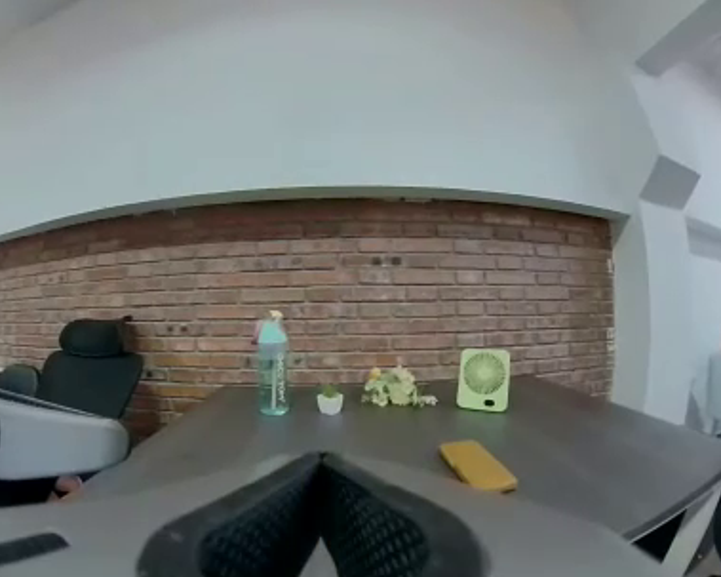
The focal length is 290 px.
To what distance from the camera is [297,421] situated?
0.63 m

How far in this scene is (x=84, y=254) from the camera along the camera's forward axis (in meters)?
0.92

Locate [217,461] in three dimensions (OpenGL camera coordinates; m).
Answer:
(-0.252, -0.308, -0.419)

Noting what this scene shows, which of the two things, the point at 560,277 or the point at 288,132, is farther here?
the point at 560,277

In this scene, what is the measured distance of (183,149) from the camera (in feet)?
2.80

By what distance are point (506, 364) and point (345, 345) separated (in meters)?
0.52

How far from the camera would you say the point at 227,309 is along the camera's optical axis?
96.0cm

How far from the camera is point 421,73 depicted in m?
0.96

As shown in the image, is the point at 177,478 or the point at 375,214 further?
the point at 375,214

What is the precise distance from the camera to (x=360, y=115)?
0.92m

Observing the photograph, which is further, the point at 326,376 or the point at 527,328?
the point at 527,328

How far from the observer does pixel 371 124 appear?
36.38 inches

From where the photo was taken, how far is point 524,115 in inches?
38.94

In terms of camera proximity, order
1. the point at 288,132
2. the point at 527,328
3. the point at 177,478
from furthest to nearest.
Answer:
the point at 527,328 > the point at 288,132 > the point at 177,478

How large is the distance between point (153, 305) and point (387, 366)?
36.04 inches

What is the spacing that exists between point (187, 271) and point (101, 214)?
0.43m

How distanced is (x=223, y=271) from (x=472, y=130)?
1.03 meters

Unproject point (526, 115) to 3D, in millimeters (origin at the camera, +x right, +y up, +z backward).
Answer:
(657, 688, -990)

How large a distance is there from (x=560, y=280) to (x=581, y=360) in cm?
36.1

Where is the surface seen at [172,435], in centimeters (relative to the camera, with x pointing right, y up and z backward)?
(-40.8, -31.6, -49.8)

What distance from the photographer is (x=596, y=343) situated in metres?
1.09

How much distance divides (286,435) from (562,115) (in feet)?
5.01

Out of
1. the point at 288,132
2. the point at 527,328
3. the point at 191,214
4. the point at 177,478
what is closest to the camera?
the point at 177,478
